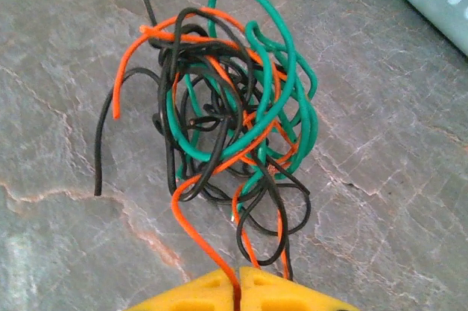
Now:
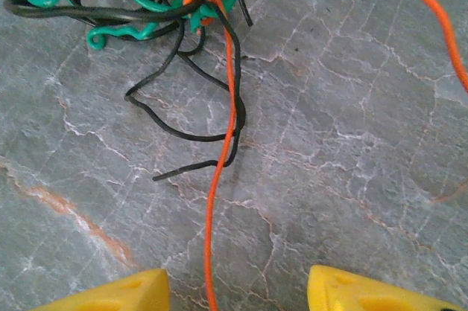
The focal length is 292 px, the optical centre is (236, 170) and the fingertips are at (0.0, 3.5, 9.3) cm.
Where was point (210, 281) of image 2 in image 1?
out of view
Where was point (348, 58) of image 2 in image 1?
[426, 214]
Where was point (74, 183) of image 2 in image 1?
[188, 241]
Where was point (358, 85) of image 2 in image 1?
[432, 238]
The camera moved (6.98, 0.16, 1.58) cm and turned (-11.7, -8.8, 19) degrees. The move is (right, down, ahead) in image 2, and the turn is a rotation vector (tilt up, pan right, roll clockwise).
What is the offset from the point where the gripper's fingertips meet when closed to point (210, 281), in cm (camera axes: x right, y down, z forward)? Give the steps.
Same point in image 1: out of view, so can't triangulate
Depth ~ 9.9 cm
Right of the camera = (x - centre x) * depth / focal length = (210 - 236) * 9.9 / 292 = -0.9 cm
Down from the camera = (y - centre y) * depth / focal length = (281 - 170) * 9.9 / 292 = 3.8 cm
Offset = (right, down, depth) - fingertips = (-0.9, 3.8, 9.9) - (0.0, 3.5, 9.3) = (-0.9, 0.3, 0.6) cm
Between the fingers? yes
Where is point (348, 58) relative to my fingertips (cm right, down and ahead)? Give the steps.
Same point in image 1: (426, 214)
Lens distortion: small
Without the rotation = (426, 214) rotated by (11.7, 8.8, -19) degrees = (494, 75)
Disparity in x = 494 - 348 = 146 px
Pixels from centre = 494 - 236 = 258 px
Depth = (focal length * move right - pixels from centre * move ahead) / disparity = (292 * 6.98 - 258 * 1.58) / 146 = (2038.16 - 407.64) / 146 = 1630.52 / 146 = 11.2 cm
Right of the camera = (x - centre x) * depth / focal length = (348 - 236) * 11.2 / 292 = 4.3 cm
Down from the camera = (y - centre y) * depth / focal length = (58 - 170) * 11.2 / 292 = -4.3 cm
Offset = (right, down, depth) - fingertips = (4.3, -4.3, 11.2) - (0.0, 3.5, 9.3) = (4.3, -7.8, 1.9) cm
Between the fingers? no
